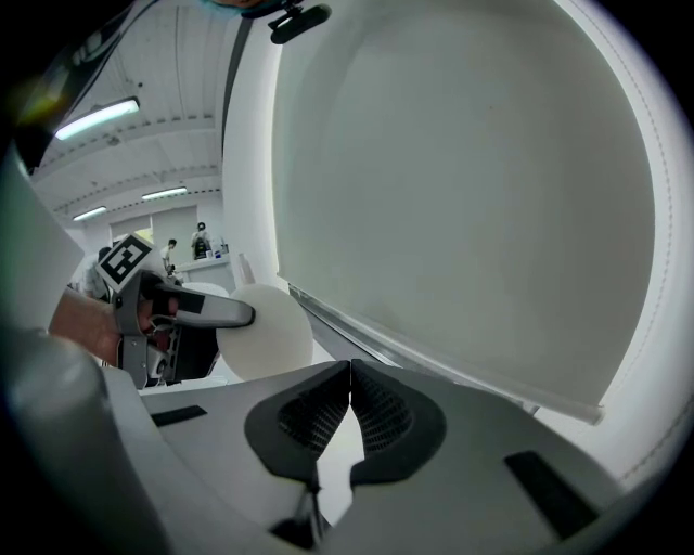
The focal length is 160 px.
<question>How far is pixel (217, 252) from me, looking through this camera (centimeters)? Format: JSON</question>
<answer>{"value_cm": 129.9}</answer>
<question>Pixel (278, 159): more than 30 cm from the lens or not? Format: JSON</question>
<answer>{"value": true}</answer>
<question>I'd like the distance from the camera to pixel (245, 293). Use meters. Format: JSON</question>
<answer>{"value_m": 0.182}</answer>
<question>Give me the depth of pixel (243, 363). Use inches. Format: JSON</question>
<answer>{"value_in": 5.8}</answer>
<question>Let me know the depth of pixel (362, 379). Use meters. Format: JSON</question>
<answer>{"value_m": 0.087}</answer>
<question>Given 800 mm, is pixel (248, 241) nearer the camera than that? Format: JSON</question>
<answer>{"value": true}</answer>
